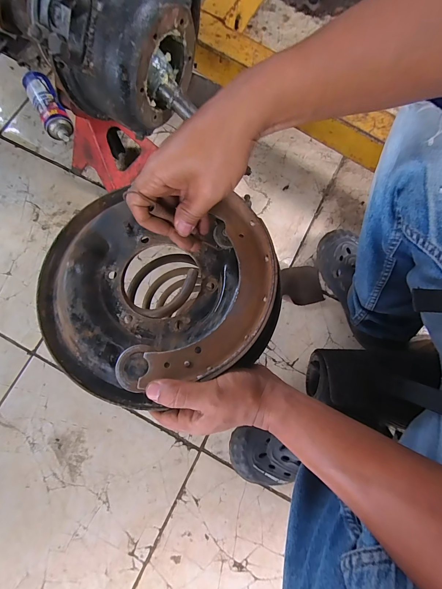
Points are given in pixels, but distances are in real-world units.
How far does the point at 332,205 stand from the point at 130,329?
0.58 meters

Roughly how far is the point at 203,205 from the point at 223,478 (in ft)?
1.75

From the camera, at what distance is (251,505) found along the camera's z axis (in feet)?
1.77

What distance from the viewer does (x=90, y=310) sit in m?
0.31

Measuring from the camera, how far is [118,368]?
0.893 ft

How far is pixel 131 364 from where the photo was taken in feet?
0.90

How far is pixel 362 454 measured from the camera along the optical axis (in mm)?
224

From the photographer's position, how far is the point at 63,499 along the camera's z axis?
542 mm

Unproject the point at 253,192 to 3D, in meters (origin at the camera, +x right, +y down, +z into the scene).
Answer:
(0.078, -0.248, 0.694)

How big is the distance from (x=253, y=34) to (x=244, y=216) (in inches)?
31.74

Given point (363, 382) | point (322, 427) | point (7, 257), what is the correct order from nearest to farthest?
point (322, 427)
point (363, 382)
point (7, 257)

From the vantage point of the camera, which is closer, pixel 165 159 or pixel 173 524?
pixel 165 159

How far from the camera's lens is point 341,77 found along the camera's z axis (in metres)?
0.20

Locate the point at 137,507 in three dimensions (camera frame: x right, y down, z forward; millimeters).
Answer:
(-157, 403, 540)

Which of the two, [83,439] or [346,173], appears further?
[346,173]

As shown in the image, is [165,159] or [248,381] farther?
[248,381]

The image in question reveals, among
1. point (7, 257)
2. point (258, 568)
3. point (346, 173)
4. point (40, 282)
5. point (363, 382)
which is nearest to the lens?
point (40, 282)

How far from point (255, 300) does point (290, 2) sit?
1012mm

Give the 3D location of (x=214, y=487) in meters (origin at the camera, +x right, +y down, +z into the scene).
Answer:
(-0.012, 0.372, 0.549)

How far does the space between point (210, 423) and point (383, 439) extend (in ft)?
0.49

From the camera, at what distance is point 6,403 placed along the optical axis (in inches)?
22.90

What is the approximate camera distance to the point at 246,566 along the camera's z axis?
523mm

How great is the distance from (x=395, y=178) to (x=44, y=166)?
76.5 centimetres
